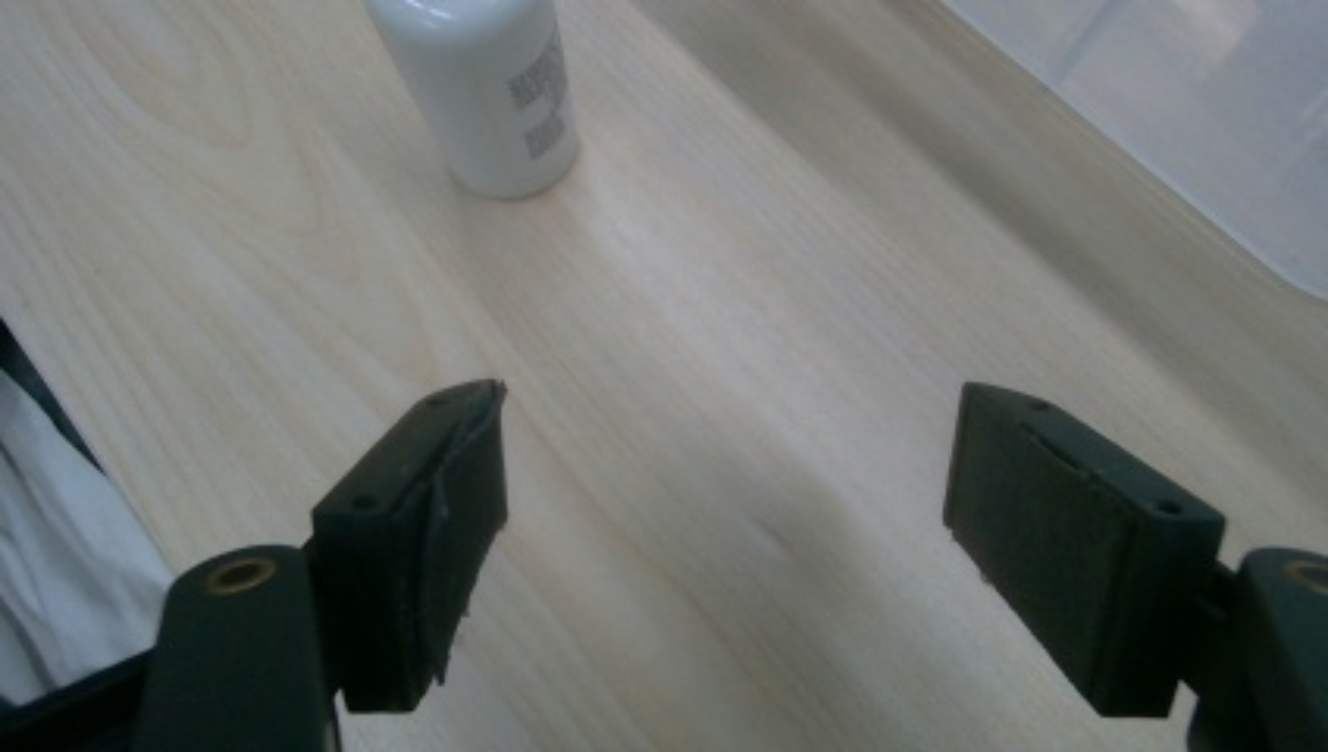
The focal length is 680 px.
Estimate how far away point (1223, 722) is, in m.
0.062
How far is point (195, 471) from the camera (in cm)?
13.9
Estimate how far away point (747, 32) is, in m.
0.166
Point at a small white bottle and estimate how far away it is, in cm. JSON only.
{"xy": [477, 48], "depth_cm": 11.3}
